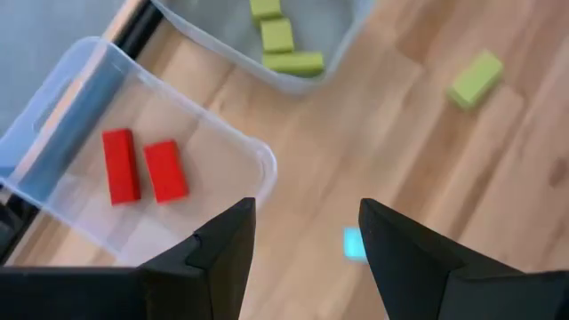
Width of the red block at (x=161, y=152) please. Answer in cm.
About 3.2 cm.
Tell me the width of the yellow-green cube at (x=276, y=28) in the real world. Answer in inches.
About 1.2 in.
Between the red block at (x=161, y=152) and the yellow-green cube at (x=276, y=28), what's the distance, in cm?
About 17.2 cm.
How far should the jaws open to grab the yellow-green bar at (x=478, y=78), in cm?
About 3.5 cm.
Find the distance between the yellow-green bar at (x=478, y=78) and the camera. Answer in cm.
About 31.4 cm.
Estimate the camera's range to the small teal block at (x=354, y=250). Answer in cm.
About 30.2 cm.
